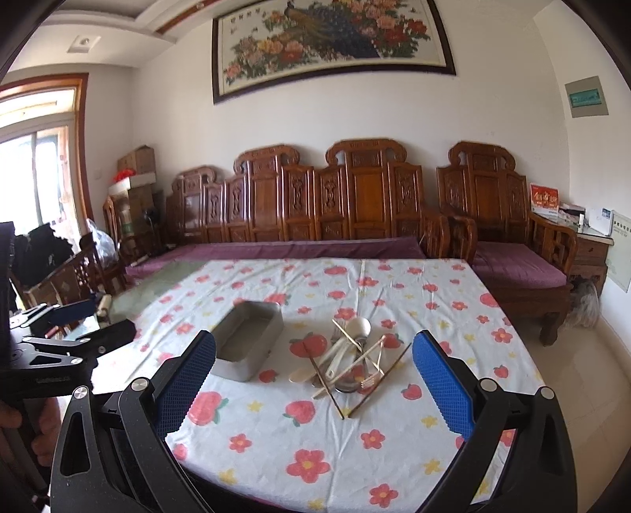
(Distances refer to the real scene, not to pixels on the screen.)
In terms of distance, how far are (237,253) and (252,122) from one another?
984 mm

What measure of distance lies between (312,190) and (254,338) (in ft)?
4.00

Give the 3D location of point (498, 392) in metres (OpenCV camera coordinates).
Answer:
(0.066, 0.045, 0.060)

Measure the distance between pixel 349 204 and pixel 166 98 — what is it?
80.08 inches

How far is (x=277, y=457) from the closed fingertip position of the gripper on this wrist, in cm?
27.6

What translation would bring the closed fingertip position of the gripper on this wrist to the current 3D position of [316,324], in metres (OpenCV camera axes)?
(0.005, 0.102, 0.437)

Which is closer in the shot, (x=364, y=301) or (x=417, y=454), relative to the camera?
(x=417, y=454)

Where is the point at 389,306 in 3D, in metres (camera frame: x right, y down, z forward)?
(0.194, 0.103, 0.606)

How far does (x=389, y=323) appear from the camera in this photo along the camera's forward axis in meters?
0.54

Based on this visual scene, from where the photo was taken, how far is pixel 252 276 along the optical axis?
860 millimetres

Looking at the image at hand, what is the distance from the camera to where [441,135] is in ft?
4.12

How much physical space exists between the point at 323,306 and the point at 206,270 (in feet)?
1.93

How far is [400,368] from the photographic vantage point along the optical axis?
404 millimetres

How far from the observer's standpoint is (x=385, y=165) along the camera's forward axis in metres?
1.39

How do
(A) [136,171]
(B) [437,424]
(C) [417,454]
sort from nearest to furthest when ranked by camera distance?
(C) [417,454]
(B) [437,424]
(A) [136,171]

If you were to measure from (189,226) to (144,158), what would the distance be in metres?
0.88

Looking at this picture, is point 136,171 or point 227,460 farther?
point 136,171

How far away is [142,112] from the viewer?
5.521 feet

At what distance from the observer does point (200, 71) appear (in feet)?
4.67

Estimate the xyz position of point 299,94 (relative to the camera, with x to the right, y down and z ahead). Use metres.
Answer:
(-0.102, -1.196, 1.382)

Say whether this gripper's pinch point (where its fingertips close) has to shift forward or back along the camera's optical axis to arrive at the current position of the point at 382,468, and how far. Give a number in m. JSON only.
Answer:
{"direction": "forward", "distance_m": 0.102}

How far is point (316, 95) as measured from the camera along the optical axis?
53.66 inches

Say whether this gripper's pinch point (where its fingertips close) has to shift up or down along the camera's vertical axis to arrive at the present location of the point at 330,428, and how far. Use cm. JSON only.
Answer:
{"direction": "down", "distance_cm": 20.8}

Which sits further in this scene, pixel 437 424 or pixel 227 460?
pixel 437 424

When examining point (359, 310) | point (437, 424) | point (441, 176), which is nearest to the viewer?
point (437, 424)

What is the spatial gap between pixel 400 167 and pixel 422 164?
16.6cm

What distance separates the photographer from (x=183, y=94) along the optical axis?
1539mm
